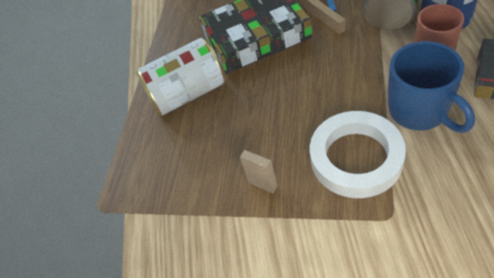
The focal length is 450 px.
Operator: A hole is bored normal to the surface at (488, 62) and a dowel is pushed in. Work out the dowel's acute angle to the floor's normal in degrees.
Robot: 0 degrees.
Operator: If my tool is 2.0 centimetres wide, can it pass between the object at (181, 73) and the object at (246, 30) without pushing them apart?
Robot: No.
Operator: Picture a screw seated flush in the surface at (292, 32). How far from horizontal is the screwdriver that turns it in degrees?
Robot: 0 degrees.
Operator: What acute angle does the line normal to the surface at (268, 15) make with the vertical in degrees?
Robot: 0 degrees.
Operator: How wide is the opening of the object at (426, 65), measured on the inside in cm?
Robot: 7.3 centimetres.
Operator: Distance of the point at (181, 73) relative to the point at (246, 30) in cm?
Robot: 13.6 centimetres.
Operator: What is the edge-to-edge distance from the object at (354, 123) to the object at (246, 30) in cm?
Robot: 16.9 centimetres.
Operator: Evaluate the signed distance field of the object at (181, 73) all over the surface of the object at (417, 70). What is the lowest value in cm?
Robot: 22.5 centimetres.
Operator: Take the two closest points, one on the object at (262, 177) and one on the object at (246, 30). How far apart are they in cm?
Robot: 19.1 centimetres.
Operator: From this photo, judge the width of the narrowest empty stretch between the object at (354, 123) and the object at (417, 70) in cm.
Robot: 1.6 centimetres.
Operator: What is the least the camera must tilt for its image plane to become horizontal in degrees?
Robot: 37 degrees.
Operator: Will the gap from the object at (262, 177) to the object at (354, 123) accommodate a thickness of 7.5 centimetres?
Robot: No.
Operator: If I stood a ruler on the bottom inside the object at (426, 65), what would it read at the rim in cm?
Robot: 7.7 centimetres.
